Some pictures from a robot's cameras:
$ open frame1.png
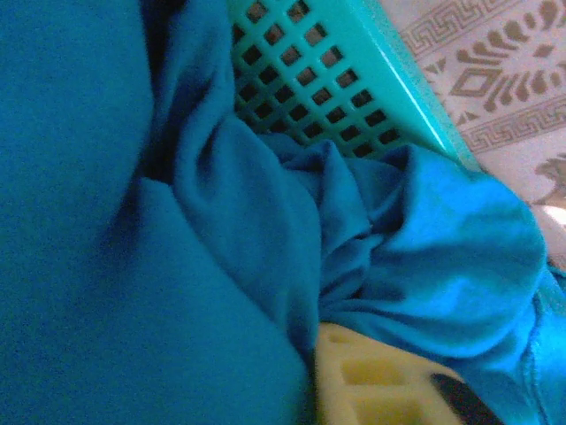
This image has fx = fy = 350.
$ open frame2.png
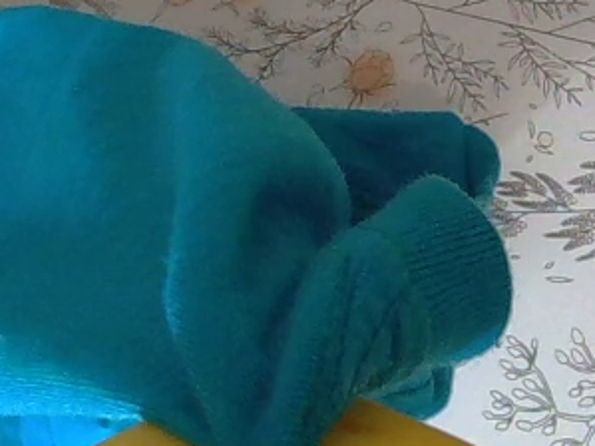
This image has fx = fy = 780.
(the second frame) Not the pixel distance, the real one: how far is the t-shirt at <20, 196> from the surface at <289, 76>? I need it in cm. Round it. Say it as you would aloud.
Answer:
Twelve centimetres.
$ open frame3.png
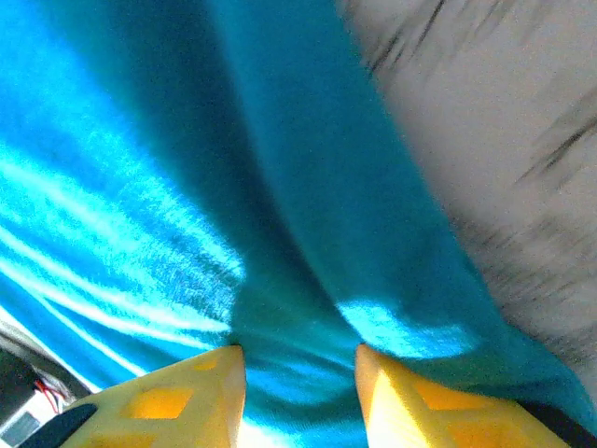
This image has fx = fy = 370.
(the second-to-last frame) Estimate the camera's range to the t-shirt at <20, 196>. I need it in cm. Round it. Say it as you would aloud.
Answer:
Twenty-six centimetres.
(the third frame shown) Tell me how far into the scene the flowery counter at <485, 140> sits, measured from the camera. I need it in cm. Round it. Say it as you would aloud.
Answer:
Five centimetres.
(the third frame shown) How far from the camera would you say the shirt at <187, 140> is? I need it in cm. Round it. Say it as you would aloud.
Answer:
Seven centimetres.
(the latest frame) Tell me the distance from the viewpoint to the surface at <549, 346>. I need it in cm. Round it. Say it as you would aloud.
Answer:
Seven centimetres.
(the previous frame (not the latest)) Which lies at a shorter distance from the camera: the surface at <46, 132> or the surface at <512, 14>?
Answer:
The surface at <46, 132>.
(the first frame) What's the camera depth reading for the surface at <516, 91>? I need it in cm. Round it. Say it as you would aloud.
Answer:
Thirteen centimetres.
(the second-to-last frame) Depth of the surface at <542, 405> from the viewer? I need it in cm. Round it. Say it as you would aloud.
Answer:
Thirty centimetres.
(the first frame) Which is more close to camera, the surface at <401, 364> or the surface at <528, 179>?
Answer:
The surface at <401, 364>.
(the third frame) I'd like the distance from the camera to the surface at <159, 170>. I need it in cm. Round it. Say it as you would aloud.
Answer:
Eight centimetres.
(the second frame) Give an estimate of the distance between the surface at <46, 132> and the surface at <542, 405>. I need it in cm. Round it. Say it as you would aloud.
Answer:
Twenty centimetres.
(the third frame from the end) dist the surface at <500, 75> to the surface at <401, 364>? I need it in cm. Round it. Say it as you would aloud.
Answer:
Twelve centimetres.
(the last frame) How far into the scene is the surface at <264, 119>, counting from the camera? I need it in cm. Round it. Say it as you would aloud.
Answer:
Six centimetres.
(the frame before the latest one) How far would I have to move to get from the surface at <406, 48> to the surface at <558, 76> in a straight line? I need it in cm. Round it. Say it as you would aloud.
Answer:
Six centimetres.
